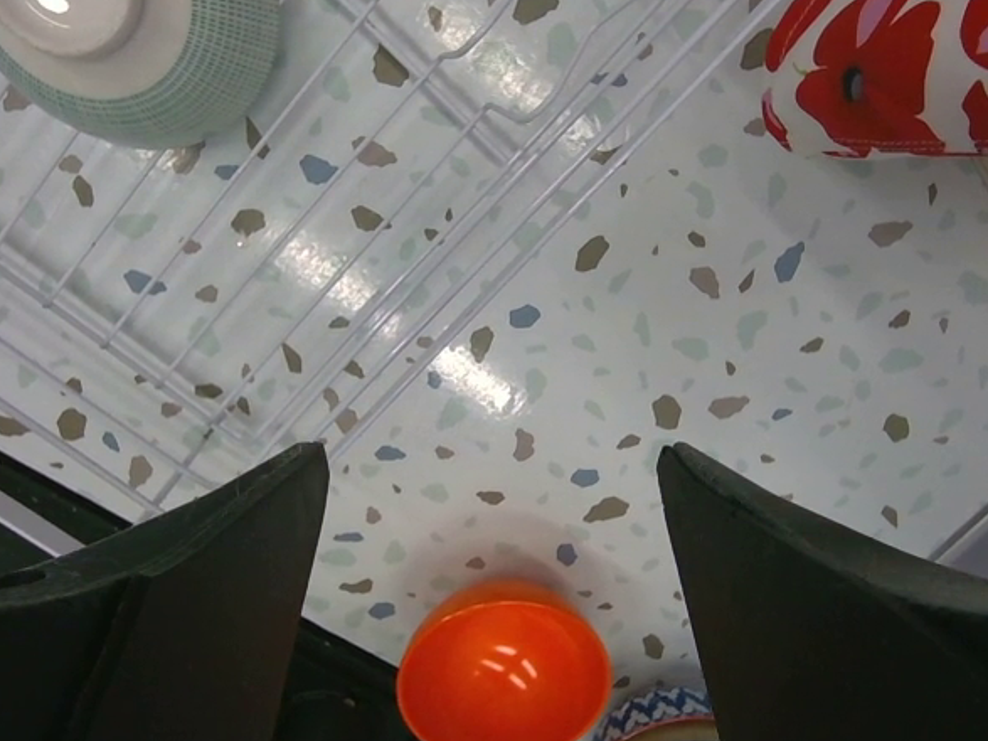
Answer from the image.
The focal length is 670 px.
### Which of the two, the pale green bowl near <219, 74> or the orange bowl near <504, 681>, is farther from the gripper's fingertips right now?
the orange bowl

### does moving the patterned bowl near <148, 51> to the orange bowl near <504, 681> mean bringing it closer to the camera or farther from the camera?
farther

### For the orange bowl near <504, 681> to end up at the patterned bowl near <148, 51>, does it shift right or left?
left

